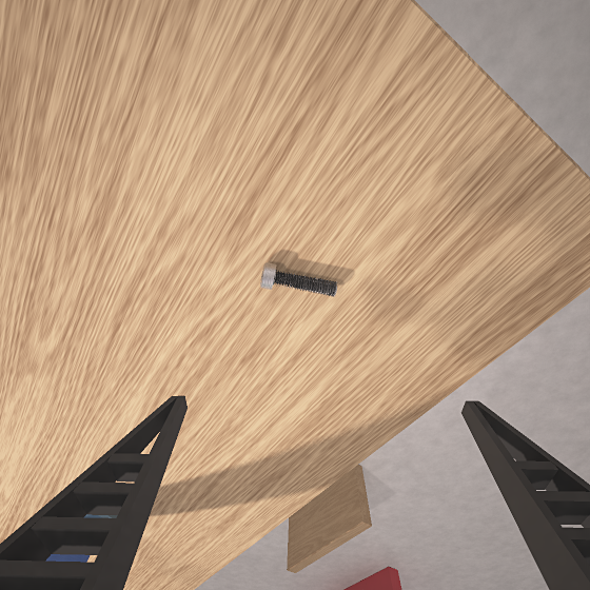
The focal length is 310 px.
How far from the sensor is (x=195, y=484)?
0.365 meters

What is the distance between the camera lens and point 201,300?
24.3 centimetres

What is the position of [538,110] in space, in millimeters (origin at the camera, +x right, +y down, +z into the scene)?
(663, -503, 842)

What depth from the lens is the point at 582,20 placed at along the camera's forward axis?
751mm

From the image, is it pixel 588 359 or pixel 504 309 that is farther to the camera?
pixel 588 359

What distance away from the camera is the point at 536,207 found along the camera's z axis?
20.2 centimetres

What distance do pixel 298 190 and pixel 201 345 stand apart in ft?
0.498

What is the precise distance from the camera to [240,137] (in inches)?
7.35

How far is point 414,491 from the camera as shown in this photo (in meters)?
1.723

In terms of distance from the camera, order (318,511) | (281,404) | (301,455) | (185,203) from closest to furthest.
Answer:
(185,203) → (281,404) → (301,455) → (318,511)

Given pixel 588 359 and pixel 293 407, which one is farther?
pixel 588 359

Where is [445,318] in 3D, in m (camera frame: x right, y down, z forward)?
(0.119, 0.019, 0.245)

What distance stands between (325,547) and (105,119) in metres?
1.857

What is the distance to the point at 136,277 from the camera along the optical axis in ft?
0.770

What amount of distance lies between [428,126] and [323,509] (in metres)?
1.876

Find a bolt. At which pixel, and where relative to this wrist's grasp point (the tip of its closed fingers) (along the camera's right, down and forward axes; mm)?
[296, 281], offset (-6, -37, 137)

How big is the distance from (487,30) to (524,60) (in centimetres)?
12.7

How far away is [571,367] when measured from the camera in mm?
1267
